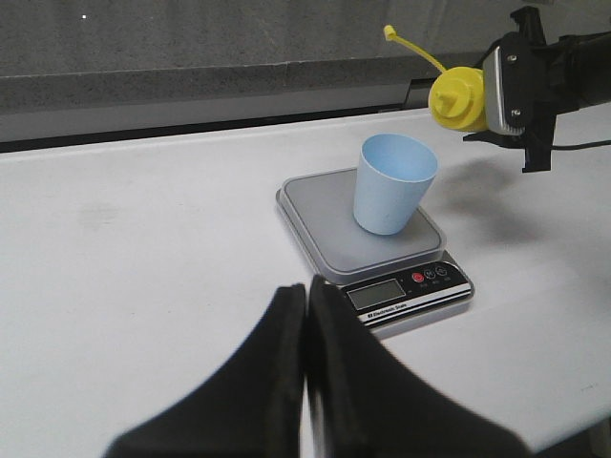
<question>Point (x=530, y=54) from point (x=273, y=92), distance? I need it in millimeters.</question>
<answer>337</answer>
<question>Find the depth of point (x=273, y=92). I need it in millimeters.</question>
<answer>632</answer>
<question>depth of point (x=530, y=54)
I need it in millimeters.</question>
<answer>386</answer>
<question>What depth would a depth sensor at the camera report for point (x=396, y=75)? I need it in millimeters.</question>
<answer>691</answer>
<question>how about point (x=219, y=41), is it farther than 1000 mm from the camera</question>
<answer>no</answer>
